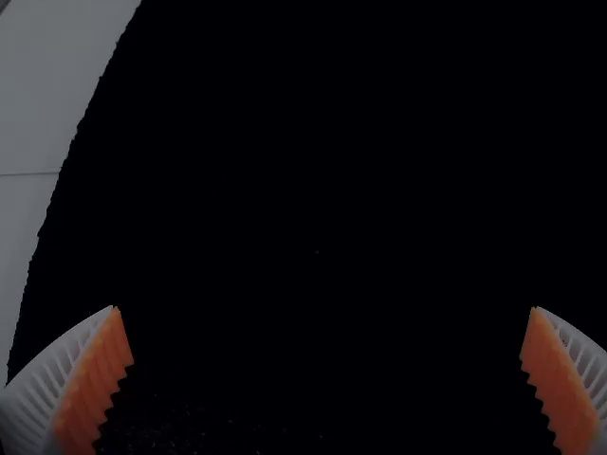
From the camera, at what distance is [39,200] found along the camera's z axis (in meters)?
0.268

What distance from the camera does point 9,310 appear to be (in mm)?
234

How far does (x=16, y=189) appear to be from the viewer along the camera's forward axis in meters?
0.272

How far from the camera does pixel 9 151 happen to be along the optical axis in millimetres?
285

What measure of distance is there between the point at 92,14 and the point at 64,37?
0.102ft

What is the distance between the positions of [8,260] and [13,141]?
9.4 centimetres

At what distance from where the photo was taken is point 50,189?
27.1 cm

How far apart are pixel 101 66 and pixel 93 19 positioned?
7.2 centimetres

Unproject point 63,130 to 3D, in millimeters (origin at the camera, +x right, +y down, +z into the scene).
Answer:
(-174, -69, 291)

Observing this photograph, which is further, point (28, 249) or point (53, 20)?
point (53, 20)

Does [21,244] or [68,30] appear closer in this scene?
[21,244]

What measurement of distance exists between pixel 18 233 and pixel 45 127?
0.263ft

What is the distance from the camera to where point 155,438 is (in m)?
0.202

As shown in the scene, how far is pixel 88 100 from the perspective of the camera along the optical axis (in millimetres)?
302

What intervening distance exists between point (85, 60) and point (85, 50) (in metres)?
0.013

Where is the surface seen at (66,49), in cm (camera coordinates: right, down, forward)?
(-20.6, -14.6, 33.2)

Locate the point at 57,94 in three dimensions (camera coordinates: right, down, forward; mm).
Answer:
(-193, -101, 307)

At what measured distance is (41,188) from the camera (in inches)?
10.70

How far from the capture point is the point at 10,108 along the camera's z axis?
30.4cm

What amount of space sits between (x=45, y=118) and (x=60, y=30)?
0.357 ft

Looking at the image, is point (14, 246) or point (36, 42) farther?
point (36, 42)
